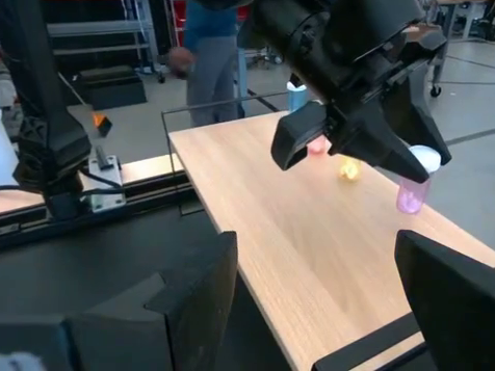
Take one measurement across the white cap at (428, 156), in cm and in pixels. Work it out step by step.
Actual size ≈ 2.4 cm
Opposite edges: (419, 145), (438, 168)
Apparent size = √((438 − 419)² + (168 − 145)²) = 30 px
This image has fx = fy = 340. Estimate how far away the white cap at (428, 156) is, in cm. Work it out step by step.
Depth = focal length × actual size ÷ apparent size = 340 × 2.4 ÷ 30 = 27.2 cm
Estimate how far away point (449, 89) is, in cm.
388.9
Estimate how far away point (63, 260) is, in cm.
46.5
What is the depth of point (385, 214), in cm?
32.3
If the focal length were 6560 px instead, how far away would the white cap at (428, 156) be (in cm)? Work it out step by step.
Depth = focal length × actual size ÷ apparent size = 6560 × 2.4 ÷ 30 = 524.8 cm
